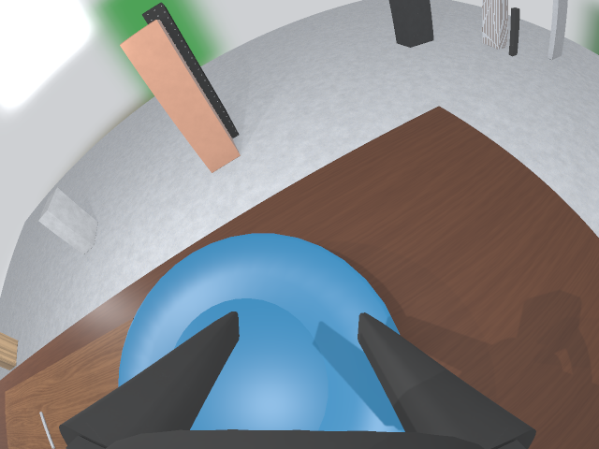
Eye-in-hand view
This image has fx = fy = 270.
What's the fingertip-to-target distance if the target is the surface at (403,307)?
8.7 cm

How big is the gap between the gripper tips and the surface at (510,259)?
17.1 cm

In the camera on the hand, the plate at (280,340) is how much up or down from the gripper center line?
3.2 cm down

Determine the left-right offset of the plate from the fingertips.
1.4 cm left

